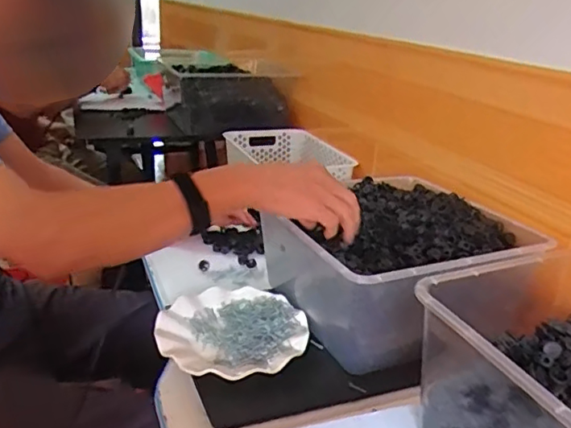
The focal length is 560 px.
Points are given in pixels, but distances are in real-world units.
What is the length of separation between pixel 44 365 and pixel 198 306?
1.274 ft

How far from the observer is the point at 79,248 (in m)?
0.578

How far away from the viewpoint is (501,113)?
0.983 metres

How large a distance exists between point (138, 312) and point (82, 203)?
481mm

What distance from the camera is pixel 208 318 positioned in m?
0.726

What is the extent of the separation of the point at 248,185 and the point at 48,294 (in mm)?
548

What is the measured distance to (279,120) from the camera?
138.0cm

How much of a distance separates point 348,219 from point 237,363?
0.216 metres

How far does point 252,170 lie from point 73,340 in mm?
519

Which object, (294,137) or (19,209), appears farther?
(294,137)

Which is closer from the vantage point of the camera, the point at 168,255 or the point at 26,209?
the point at 26,209

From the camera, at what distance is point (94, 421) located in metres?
0.761

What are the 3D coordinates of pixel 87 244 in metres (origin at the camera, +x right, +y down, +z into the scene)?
(-0.205, 0.031, 0.577)

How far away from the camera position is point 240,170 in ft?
2.097

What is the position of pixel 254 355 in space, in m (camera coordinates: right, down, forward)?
(-0.037, 0.164, 0.652)

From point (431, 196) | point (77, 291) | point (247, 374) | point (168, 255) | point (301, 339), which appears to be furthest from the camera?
point (77, 291)

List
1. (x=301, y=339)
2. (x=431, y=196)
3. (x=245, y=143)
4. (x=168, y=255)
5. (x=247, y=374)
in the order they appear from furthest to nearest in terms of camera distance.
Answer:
(x=245, y=143)
(x=168, y=255)
(x=431, y=196)
(x=301, y=339)
(x=247, y=374)

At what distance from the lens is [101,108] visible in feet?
4.762

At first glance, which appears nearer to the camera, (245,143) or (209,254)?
(209,254)

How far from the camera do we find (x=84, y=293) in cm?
102.1

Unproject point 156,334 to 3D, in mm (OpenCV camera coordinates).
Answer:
(-153, 143, 664)

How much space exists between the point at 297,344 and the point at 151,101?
3.470 ft

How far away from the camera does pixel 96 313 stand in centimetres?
94.7
